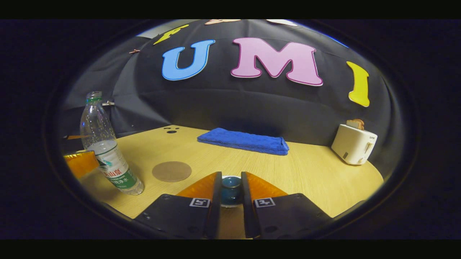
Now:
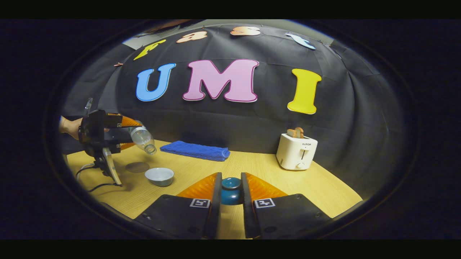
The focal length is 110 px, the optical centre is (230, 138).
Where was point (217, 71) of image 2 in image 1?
[274, 49]
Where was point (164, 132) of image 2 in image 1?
[200, 118]
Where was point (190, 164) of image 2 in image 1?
[253, 162]
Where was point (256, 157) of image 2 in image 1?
[316, 150]
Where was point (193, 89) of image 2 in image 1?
[246, 64]
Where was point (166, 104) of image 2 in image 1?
[205, 84]
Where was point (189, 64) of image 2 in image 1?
[234, 40]
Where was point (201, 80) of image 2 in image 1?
[255, 56]
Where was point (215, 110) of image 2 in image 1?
[274, 91]
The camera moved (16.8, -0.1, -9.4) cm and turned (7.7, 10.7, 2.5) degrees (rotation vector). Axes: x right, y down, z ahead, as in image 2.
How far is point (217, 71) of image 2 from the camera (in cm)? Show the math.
Same point in image 1: (274, 49)
Lens distortion: too large to triangulate
Depth ≈ 43.5 cm
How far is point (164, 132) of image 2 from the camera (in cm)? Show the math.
Same point in image 1: (200, 118)
Lens distortion: too large to triangulate
Depth ≈ 61.8 cm
